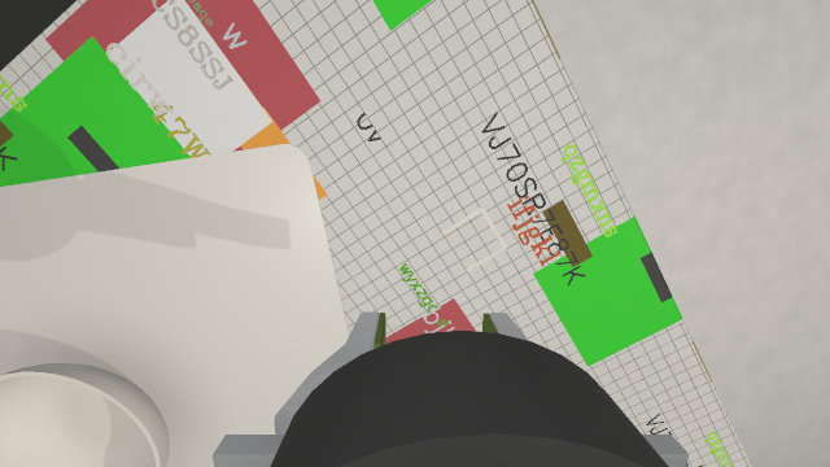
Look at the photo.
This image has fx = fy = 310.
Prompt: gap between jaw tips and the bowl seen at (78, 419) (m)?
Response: 0.276 m away.

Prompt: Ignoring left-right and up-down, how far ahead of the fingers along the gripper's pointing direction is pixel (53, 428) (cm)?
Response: Pixel (53, 428) is 6.7 cm ahead.

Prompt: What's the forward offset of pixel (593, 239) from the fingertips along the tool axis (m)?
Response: I'd say 0.065 m.

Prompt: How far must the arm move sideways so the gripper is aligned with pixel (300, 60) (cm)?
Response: 6.7 cm to the left to line up with pixel (300, 60).

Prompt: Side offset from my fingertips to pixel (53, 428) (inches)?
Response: Roughly 10.3 in to the left for pixel (53, 428).

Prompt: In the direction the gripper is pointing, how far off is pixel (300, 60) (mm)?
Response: 65 mm.

